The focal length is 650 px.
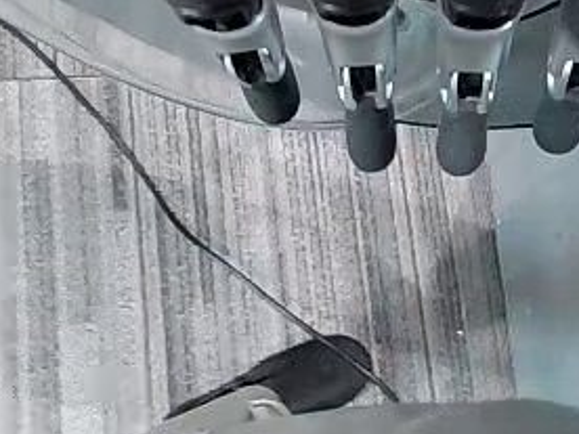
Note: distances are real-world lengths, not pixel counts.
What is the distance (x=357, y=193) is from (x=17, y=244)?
315 mm

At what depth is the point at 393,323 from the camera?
0.644 metres

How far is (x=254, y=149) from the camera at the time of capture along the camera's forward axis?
67.7 centimetres

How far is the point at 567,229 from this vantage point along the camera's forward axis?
48.7 centimetres

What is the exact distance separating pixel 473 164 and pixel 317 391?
1.175 ft

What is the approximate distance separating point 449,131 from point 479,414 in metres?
0.095

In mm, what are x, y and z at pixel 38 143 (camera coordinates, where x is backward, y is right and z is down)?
(-687, -228, -68)

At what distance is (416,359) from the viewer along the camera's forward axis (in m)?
0.637

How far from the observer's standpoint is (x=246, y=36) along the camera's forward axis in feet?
0.541

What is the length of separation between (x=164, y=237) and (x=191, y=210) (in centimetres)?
3.6

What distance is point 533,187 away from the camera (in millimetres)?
555

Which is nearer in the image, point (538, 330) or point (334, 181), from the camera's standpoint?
point (538, 330)

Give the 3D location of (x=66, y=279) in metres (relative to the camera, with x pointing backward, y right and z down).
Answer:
(-0.665, -0.199, 0.059)

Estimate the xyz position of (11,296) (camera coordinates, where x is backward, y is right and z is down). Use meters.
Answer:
(-0.665, -0.245, 0.074)

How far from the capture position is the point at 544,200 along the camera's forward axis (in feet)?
1.757

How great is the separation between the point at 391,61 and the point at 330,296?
479 millimetres

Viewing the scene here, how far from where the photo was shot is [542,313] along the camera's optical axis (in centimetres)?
54.9

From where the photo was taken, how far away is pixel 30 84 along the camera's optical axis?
696mm

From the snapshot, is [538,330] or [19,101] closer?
[538,330]

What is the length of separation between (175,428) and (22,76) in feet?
1.520
